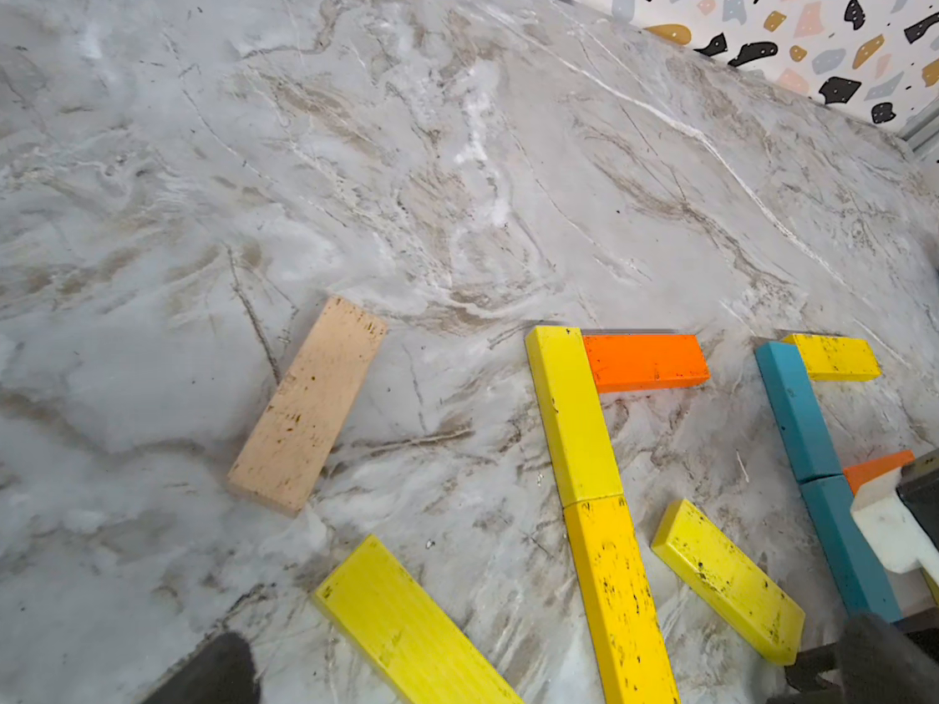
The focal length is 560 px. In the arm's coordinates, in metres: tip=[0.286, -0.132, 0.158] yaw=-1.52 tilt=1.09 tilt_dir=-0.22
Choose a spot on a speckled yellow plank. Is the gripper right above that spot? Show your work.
Speckled yellow plank: pixel (621, 612)
Spot straight below the gripper: (342, 689)
Gap right in the picture ~ 0.116 m
Gap up in the picture ~ 0.029 m
Picture right, in the arm's axes = (cos(yaw), sin(yaw)) = (cos(-1.52), sin(-1.52)) = (0.051, -0.999)
Picture up, in the arm's axes = (-sin(yaw), cos(yaw)) = (0.999, 0.051)
Move = gap right * picture right + gap up * picture up = 0.116 * (0.051, -0.999) + 0.029 * (0.999, 0.051) = (0.035, -0.114) m
Target = tip + move = (0.286, -0.132) + (0.035, -0.114) = (0.321, -0.246) m
Length of the move = sqrt(0.035**2 + (-0.114)**2) = 0.119 m
Lined up (within 0.02 m)? 0.119 >= 0.02, so no
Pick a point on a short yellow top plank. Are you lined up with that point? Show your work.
Short yellow top plank: pixel (371, 598)
Spot straight below the gripper: (342, 689)
Gap right in the picture ~ 0.003 m
Gap up in the picture ~ 0.028 m
Picture right, in the arm's axes = (cos(yaw), sin(yaw)) = (cos(-1.52), sin(-1.52)) = (0.051, -0.999)
Picture up, in the arm's axes = (-sin(yaw), cos(yaw)) = (0.999, 0.051)
Move = gap right * picture right + gap up * picture up = 0.003 * (0.051, -0.999) + 0.028 * (0.999, 0.051) = (0.028, -0.002) m
Target = tip + move = (0.286, -0.132) + (0.028, -0.002) = (0.314, -0.134) m
Length of the move = sqrt(0.028**2 + (-0.002)**2) = 0.028 m
Lined up (within 0.02 m)? 0.028 >= 0.02, so no
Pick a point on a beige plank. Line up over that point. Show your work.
Beige plank: pixel (281, 458)
Spot straight below the gripper: (342, 689)
Gap right in the picture ~ -0.038 m
Gap up in the picture ~ 0.071 m
Picture right, in the arm's axes = (cos(yaw), sin(yaw)) = (cos(-1.52), sin(-1.52)) = (0.051, -0.999)
Picture up, in the arm's axes = (-sin(yaw), cos(yaw)) = (0.999, 0.051)
Move = gap right * picture right + gap up * picture up = -0.038 * (0.051, -0.999) + 0.071 * (0.999, 0.051) = (0.069, 0.042) m
Target = tip + move = (0.286, -0.132) + (0.069, 0.042) = (0.355, -0.090) m
Length of the move = sqrt(0.069**2 + 0.042**2) = 0.081 m
Lined up before moving (within 0.02 m)? 0.081 >= 0.02, so no
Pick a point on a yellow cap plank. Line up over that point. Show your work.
Yellow cap plank: pixel (839, 357)
Spot straight below the gripper: (342, 689)
Gap right in the picture ~ 0.327 m
Gap up in the picture ~ 0.205 m
Picture right, in the arm's axes = (cos(yaw), sin(yaw)) = (cos(-1.52), sin(-1.52)) = (0.051, -0.999)
Picture up, in the arm's axes = (-sin(yaw), cos(yaw)) = (0.999, 0.051)
Move = gap right * picture right + gap up * picture up = 0.327 * (0.051, -0.999) + 0.205 * (0.999, 0.051) = (0.221, -0.316) m
Target = tip + move = (0.286, -0.132) + (0.221, -0.316) = (0.507, -0.448) m
Length of the move = sqrt(0.221**2 + (-0.316)**2) = 0.386 m
Lined up before moving (within 0.02 m)? 0.386 >= 0.02, so no
